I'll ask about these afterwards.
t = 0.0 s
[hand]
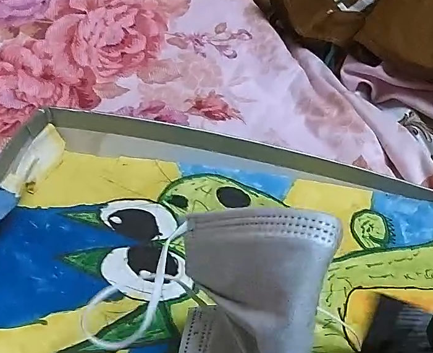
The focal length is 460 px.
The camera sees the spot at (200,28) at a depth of 53.0 cm.
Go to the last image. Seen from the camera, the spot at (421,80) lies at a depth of 47.6 cm.
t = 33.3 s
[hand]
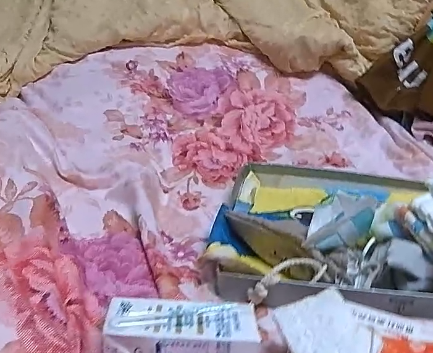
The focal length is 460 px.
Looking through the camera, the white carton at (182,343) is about 30.0 cm away.
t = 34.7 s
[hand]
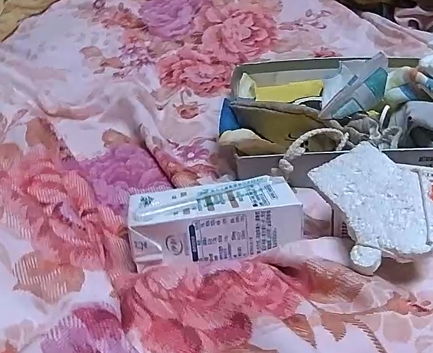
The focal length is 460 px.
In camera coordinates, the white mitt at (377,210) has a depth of 26.7 cm.
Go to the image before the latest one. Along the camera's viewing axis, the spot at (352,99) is 83.4 cm out.
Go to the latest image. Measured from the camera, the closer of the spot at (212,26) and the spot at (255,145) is the spot at (255,145).
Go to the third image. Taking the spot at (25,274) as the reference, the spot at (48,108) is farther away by 31.3 cm.
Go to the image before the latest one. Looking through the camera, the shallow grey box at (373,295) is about 37.2 cm away.
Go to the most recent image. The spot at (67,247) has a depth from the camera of 25.6 cm.
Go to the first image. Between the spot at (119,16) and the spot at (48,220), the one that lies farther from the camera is the spot at (119,16).
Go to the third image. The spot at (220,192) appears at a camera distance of 31.5 cm.
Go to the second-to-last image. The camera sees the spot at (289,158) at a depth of 71.6 cm.
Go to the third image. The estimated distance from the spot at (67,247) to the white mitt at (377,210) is 18.4 cm.
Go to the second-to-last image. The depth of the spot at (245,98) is 80.7 cm.
